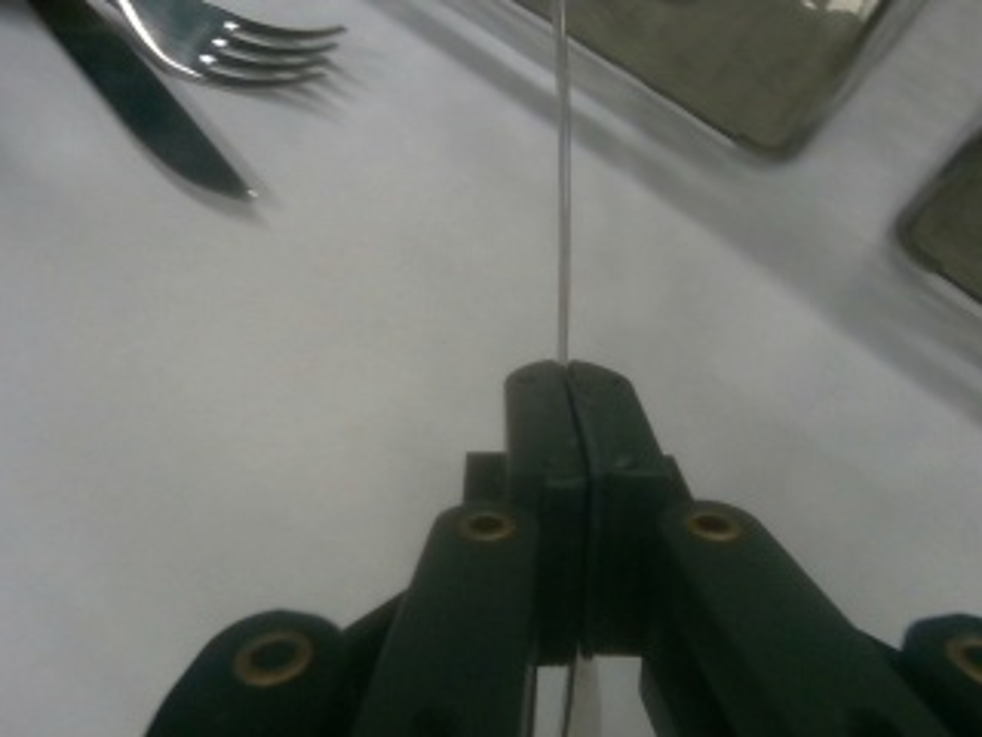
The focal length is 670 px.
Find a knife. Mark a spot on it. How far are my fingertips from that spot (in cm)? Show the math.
Where the fingertips would meet: at (555, 408), depth ~ 11.2 cm
Knife: at (142, 102), depth ~ 18.1 cm
Forward = object depth - fingertip depth = 18.1 - 11.2 = 6.9 cm
Right of the fingertips ~ -10.7 cm
Down from the fingertips ~ -7.9 cm
Distance = sqrt(forward**2 + right**2 + down**2) = sqrt(6.9**2 + (-10.7)**2 + (-7.9)**2) = 15.0 cm
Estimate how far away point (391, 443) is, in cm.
15.2
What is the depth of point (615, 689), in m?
0.119
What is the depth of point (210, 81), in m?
0.186
